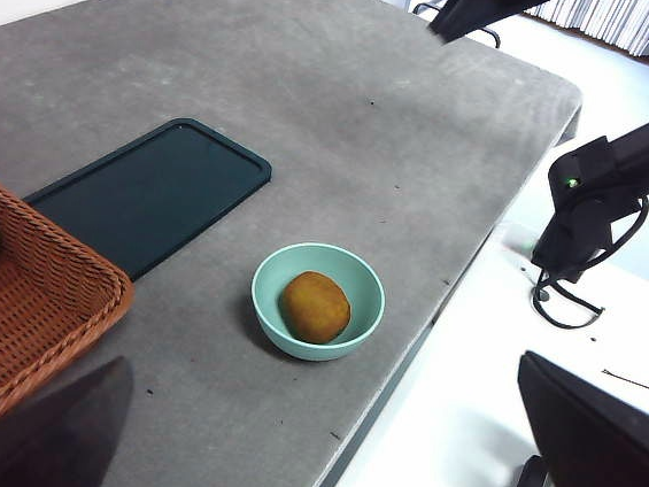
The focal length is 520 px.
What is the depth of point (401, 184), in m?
0.675
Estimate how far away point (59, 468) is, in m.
0.094
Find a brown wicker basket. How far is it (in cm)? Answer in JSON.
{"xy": [21, 300], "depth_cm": 46.4}
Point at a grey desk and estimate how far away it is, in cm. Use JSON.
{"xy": [411, 139], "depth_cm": 75.0}
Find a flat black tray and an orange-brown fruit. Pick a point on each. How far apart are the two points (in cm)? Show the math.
Flat black tray: pixel (148, 191), depth: about 59.2 cm
Orange-brown fruit: pixel (316, 307), depth: about 46.6 cm
Offset across the image: about 22.5 cm
Depth offset = 59.2 - 46.6 = 12.6 cm
Straight-line distance = sqrt(offset across the image^2 + depth offset^2) = sqrt(22.5^2 + 12.6^2) = 25.8 cm
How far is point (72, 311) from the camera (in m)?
0.460
